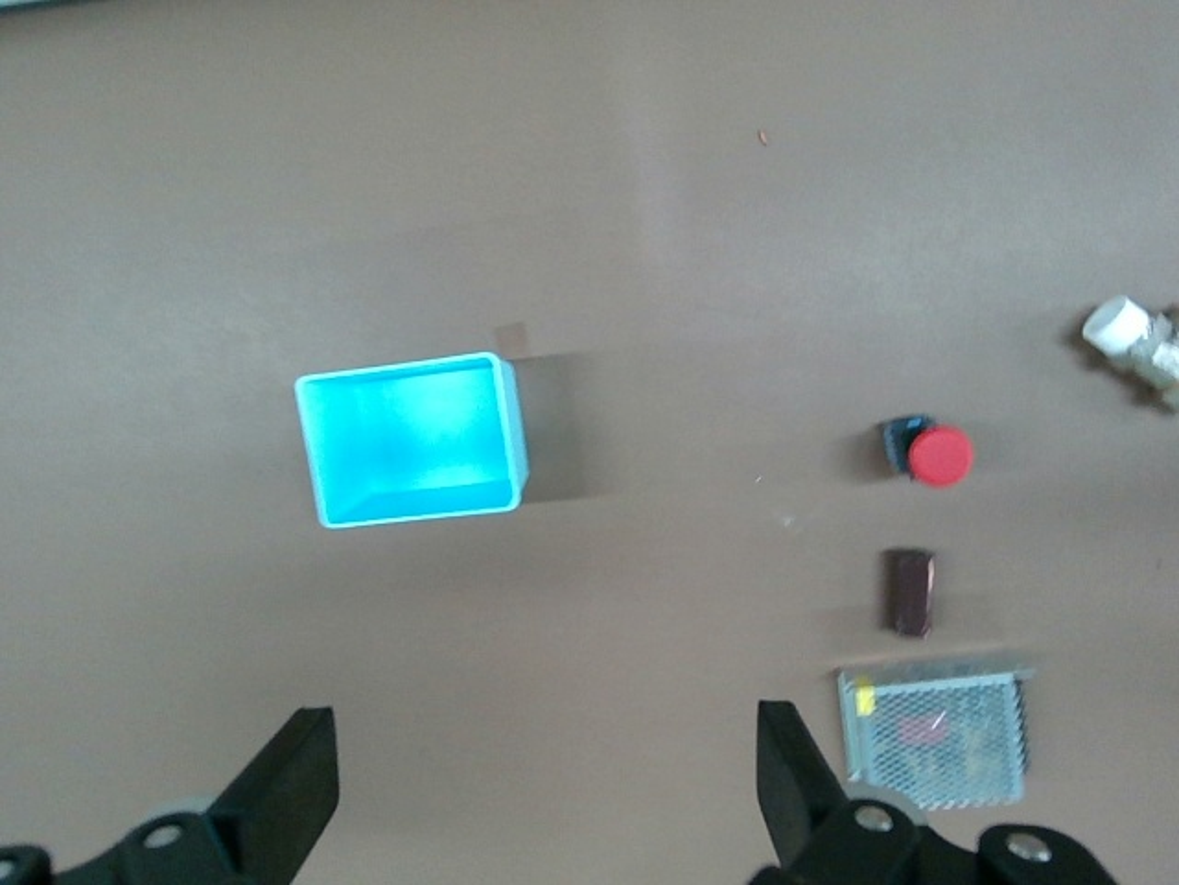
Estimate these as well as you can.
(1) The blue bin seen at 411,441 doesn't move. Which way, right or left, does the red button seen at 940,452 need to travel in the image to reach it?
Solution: Left
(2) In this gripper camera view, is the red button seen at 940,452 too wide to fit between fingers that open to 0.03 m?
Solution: Yes
